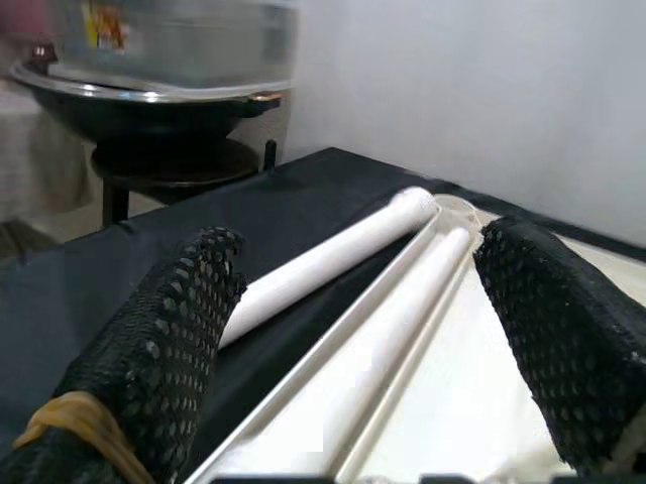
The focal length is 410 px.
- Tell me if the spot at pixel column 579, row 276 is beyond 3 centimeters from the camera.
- yes
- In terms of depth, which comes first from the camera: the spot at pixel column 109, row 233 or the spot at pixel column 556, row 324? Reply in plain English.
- Comparing the spot at pixel column 109, row 233 with the spot at pixel column 556, row 324, the nearer to the camera is the spot at pixel column 556, row 324.
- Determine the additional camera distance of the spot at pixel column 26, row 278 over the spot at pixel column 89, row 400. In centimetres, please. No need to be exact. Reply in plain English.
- The spot at pixel column 26, row 278 is more remote from the camera than the spot at pixel column 89, row 400 by 26 centimeters.
